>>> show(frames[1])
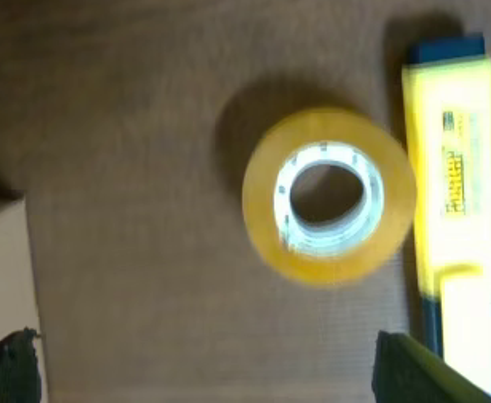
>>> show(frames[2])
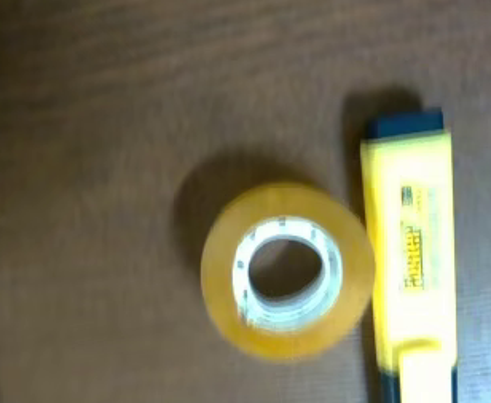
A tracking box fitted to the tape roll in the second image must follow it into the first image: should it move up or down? up
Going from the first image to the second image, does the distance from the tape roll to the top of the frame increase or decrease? increase
